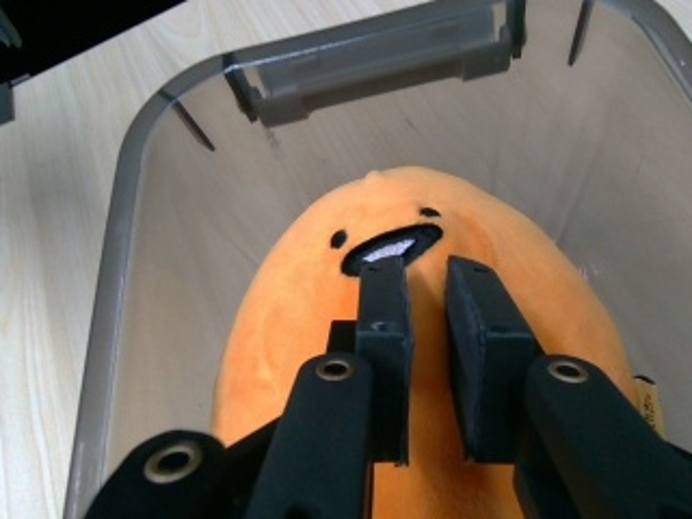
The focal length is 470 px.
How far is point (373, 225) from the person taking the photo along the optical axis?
0.128 m

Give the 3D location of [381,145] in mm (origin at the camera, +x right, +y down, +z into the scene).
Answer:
(23, -70, 289)

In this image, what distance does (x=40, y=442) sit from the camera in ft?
0.839

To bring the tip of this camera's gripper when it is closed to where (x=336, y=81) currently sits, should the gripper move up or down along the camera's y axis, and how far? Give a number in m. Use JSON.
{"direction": "up", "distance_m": 0.070}

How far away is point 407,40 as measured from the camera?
0.503 ft

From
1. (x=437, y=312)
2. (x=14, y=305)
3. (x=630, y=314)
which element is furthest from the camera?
(x=14, y=305)

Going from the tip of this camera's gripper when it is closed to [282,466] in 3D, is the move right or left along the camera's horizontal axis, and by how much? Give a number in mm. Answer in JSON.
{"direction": "left", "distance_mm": 24}

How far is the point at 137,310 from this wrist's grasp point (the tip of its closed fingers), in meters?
0.072

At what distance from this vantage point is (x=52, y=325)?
0.286 m

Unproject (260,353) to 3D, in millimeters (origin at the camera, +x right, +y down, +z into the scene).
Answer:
(-18, 21, 103)

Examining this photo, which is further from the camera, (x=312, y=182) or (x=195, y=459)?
(x=312, y=182)

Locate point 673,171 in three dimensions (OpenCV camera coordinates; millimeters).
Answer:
(91, -24, 123)

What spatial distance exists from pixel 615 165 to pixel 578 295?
2.53 inches

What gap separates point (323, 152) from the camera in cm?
29.7

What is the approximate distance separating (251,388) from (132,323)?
0.044 metres

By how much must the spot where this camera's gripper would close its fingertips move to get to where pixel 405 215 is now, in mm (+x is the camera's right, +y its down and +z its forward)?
(0, -21, 17)

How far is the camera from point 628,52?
133 mm

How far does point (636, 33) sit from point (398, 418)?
5.06 inches

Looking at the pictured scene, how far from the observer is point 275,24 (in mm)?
362

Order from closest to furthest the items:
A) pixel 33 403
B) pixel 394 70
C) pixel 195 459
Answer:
1. pixel 195 459
2. pixel 394 70
3. pixel 33 403

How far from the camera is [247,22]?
1.214 ft

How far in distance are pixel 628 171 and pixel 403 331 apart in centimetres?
11.6

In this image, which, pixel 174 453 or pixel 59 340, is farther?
pixel 59 340

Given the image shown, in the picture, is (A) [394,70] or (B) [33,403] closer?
(A) [394,70]

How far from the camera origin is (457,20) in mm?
150

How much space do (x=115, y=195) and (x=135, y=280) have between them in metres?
0.028

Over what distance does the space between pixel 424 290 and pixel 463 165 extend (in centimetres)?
18.1
